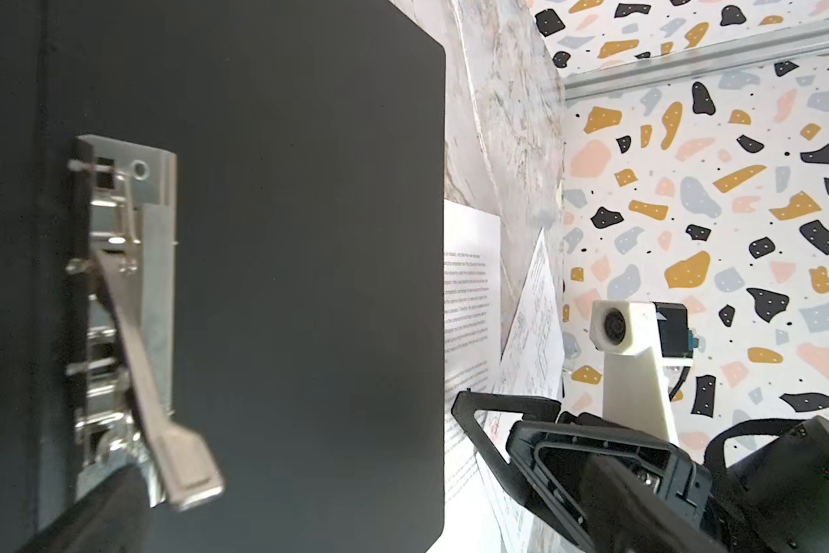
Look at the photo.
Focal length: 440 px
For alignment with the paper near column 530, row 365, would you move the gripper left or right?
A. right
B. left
A. right
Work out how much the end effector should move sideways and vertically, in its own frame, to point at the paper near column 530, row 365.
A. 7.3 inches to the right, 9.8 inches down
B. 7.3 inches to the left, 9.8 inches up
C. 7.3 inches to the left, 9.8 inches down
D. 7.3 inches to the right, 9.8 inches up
A. 7.3 inches to the right, 9.8 inches down
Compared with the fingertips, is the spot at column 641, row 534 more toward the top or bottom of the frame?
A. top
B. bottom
B. bottom
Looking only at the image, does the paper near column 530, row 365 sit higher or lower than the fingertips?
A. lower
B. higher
B. higher
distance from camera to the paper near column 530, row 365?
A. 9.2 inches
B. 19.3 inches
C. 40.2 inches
B. 19.3 inches
